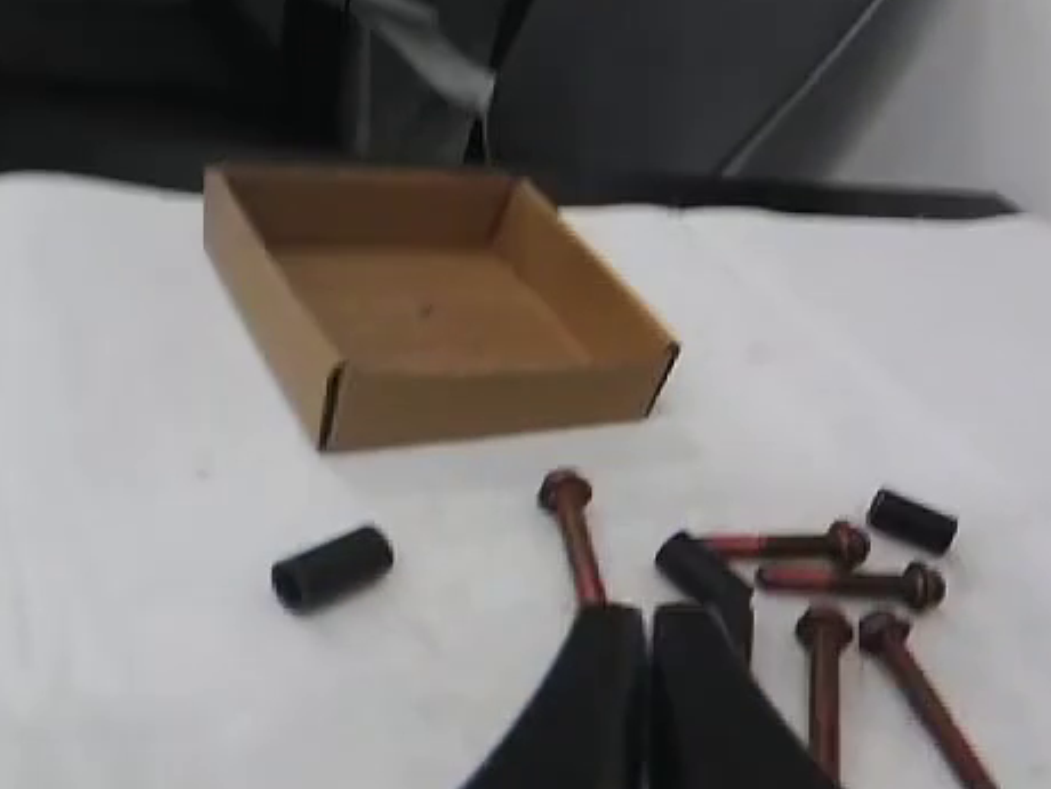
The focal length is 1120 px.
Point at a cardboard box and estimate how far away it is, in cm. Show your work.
Position in the image: (419, 307)
Edges: (238, 308), (647, 308)
Apparent size = 647 - 238 = 409 px
Physical size ~ 16.8 cm
Depth = focal length * physical size / apparent size = 1120 * 16.8 / 409 = 46.0 cm
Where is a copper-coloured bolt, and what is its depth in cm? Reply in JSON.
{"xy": [841, 545], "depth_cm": 43.7}
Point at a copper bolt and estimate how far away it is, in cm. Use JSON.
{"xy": [825, 632], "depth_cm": 39.0}
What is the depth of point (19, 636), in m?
0.30
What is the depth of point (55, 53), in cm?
209.6
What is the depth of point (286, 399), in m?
0.42
